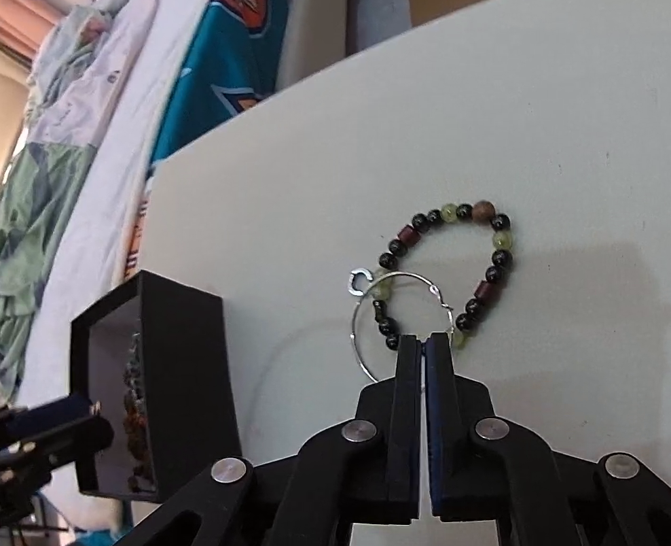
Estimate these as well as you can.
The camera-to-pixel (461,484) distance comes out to seven centimetres.
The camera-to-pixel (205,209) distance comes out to twenty-nine centimetres.
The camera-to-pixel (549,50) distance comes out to sixteen centimetres.
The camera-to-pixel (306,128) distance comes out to twenty-five centimetres.
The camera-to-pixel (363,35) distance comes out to ninety-four centimetres.
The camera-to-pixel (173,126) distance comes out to forty centimetres.
